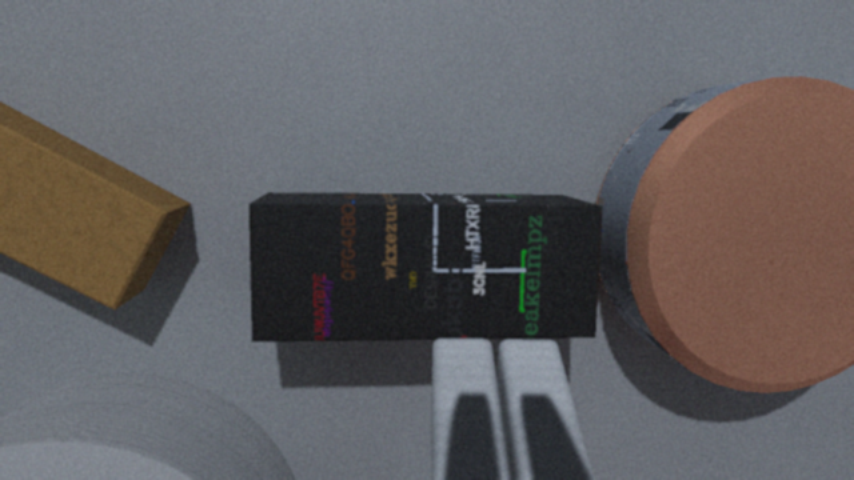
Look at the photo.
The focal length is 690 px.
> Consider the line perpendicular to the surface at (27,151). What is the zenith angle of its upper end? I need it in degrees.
Approx. 1°
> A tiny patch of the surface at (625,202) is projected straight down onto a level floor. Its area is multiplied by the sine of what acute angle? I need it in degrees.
Approx. 0°
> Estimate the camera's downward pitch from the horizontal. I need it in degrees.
Approx. 80°
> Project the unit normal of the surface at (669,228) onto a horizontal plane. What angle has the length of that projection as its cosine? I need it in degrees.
Approx. 90°
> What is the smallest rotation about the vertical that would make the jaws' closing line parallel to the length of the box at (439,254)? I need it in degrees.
Approx. 0°
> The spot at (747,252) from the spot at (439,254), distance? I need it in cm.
Approx. 8.1 cm
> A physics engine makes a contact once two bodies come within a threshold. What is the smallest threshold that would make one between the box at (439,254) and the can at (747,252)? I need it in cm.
Approx. 0.9 cm
